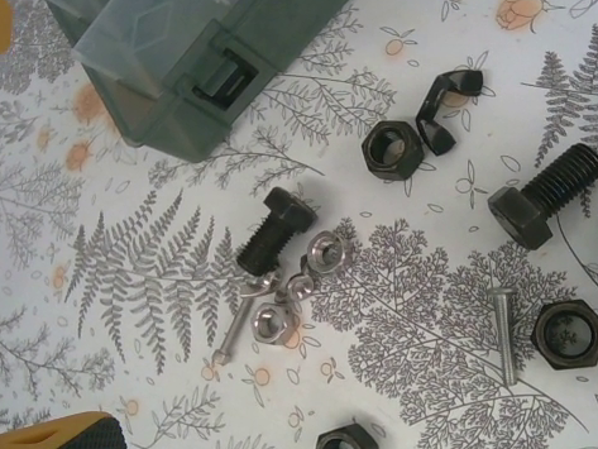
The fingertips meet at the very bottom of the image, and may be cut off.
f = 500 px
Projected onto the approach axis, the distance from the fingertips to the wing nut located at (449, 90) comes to 0.154 m.
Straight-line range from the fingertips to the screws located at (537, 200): 0.119 m.
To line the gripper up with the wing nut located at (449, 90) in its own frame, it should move 0.034 m right and 0.041 m up.
